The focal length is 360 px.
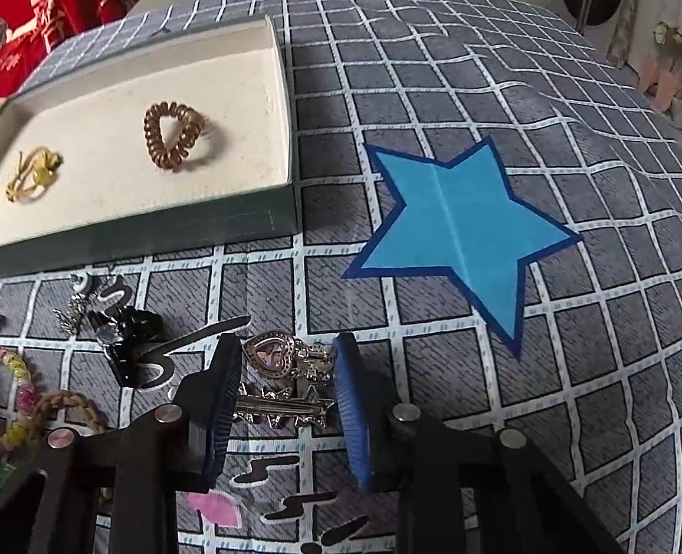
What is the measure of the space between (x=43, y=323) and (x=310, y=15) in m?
0.366

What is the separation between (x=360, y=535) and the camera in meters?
0.110

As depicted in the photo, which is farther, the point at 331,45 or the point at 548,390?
the point at 331,45

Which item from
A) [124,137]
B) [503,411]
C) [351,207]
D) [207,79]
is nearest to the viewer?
[503,411]

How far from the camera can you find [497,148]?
206 mm

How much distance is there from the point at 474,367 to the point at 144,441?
12.6 centimetres

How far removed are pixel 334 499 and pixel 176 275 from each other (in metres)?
0.124

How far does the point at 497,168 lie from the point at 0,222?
1.129ft

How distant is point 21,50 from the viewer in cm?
59.4

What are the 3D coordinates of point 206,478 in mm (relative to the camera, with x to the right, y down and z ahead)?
(-26, 42, 62)

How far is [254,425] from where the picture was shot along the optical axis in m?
0.131

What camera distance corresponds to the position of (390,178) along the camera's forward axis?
19.2 centimetres

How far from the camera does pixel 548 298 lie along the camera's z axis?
15.8cm

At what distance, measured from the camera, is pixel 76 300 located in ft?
0.501

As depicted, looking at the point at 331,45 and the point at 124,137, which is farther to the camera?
the point at 331,45

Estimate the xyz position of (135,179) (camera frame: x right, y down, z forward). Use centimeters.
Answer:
(-12.4, -5.9, 19.0)

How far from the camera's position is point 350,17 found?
0.990ft

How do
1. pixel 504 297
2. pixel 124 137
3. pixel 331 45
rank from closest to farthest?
pixel 504 297 < pixel 124 137 < pixel 331 45

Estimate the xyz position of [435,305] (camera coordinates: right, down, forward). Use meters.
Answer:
(0.042, 0.013, 0.157)

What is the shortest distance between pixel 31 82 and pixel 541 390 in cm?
58.3

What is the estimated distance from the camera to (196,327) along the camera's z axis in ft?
0.494

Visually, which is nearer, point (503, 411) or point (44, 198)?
point (503, 411)

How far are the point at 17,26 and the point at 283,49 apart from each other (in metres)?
1.542
